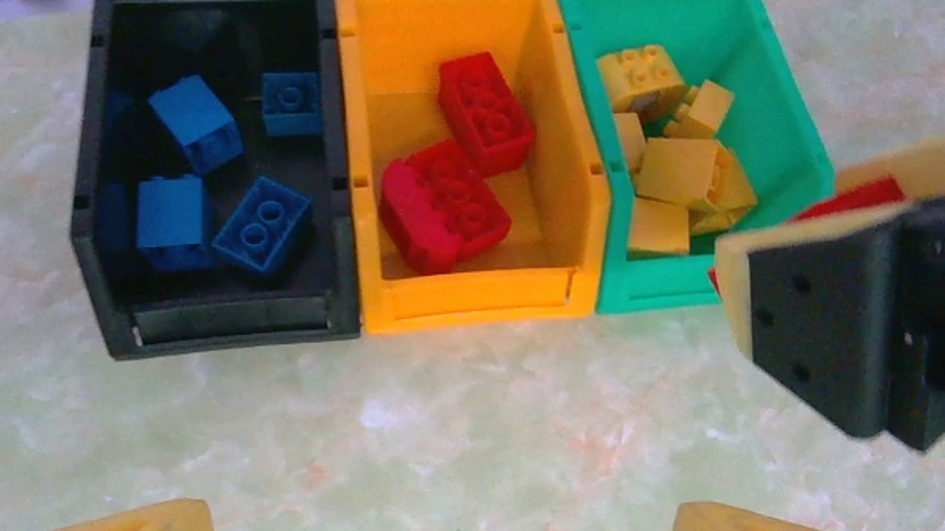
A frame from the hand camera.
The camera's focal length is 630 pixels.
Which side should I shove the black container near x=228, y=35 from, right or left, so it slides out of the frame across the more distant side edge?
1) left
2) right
1
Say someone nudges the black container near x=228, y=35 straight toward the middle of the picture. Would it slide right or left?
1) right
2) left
1
